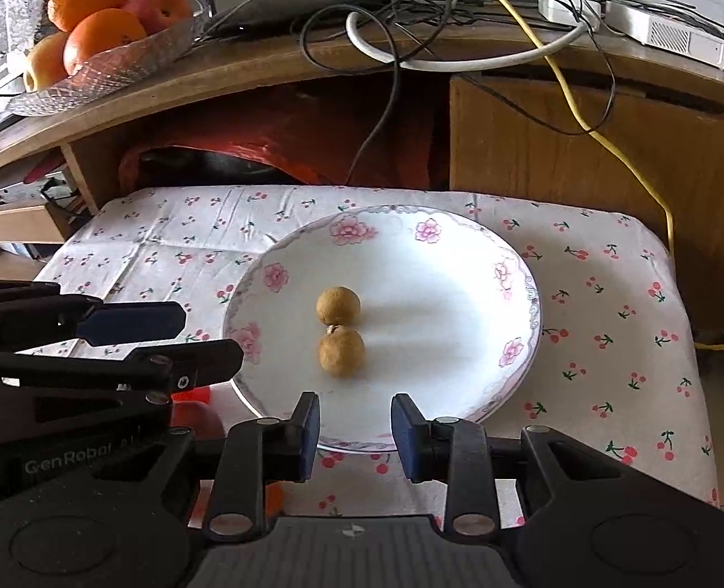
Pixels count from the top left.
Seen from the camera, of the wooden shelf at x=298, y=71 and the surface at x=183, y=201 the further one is the surface at x=183, y=201.
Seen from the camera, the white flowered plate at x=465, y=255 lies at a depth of 268 mm.
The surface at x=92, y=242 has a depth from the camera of 371 mm.
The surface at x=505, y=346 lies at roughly 214 mm from the camera.
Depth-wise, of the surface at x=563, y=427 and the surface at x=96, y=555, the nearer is the surface at x=96, y=555.
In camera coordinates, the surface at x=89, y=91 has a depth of 290 mm.
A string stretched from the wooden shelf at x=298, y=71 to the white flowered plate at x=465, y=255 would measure 184 mm.
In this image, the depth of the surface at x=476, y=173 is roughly 321 mm.
